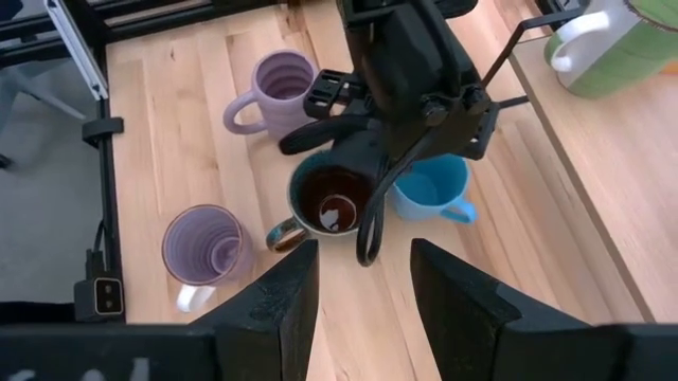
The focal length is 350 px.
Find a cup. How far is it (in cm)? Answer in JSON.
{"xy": [286, 72], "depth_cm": 45.1}
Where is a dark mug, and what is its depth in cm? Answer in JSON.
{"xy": [328, 189], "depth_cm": 44.8}
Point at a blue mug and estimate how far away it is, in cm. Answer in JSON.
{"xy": [429, 189], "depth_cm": 47.4}
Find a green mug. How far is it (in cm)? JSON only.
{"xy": [612, 47], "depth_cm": 28.6}
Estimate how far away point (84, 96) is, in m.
1.513
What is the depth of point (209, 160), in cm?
50.1
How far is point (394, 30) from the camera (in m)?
0.195
